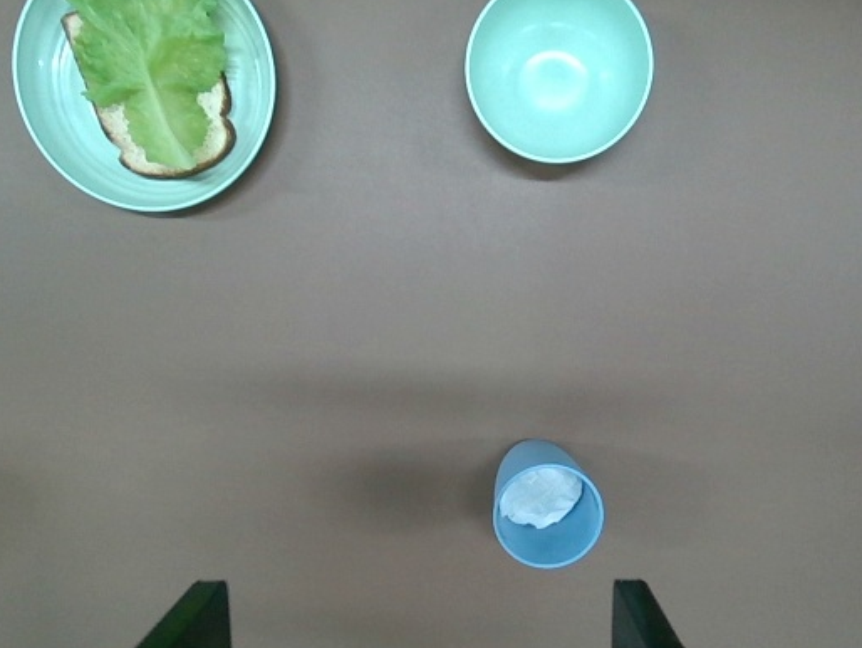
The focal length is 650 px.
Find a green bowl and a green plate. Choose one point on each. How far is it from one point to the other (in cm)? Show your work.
Green bowl: pixel (557, 47), depth: about 49.5 cm
Green plate: pixel (59, 114), depth: about 50.3 cm
Offset across the image: about 39.0 cm
Depth offset = 50.3 - 49.5 = 0.8 cm
Straight-line distance = sqrt(offset across the image^2 + depth offset^2) = sqrt(39.0^2 + 0.8^2) = 39.0 cm
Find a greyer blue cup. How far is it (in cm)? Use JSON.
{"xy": [557, 546], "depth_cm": 51.1}
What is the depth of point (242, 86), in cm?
50.6
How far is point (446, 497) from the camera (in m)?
0.57
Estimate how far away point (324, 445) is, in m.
0.56
